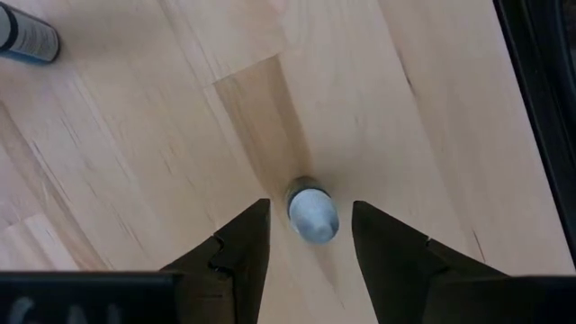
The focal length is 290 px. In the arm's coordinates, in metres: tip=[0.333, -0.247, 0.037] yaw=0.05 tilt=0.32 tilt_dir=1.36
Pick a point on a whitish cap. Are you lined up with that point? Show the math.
Whitish cap: at (313, 211)
Going straight down, the gripper lands at: (317, 215)
Offset right in the picture ~ -0.004 m
Offset up in the picture ~ 0.003 m
Picture right, in the arm's axes = (cos(yaw), sin(yaw)) = (cos(0.05), sin(0.05)) = (0.999, 0.050)
Picture up, in the arm's axes = (-sin(yaw), cos(yaw)) = (-0.050, 0.999)
Move = offset right * picture right + offset up * picture up = -0.004 * (0.999, 0.050) + 0.003 * (-0.050, 0.999) = (-0.004, 0.003) m
Goal = tip + move = (0.333, -0.247) + (-0.004, 0.003) = (0.329, -0.244) m
Length of the move = sqrt((-0.004)**2 + 0.003**2) = 0.005 m
Lined up (within 0.02 m)? 0.005 < 0.02, so yes
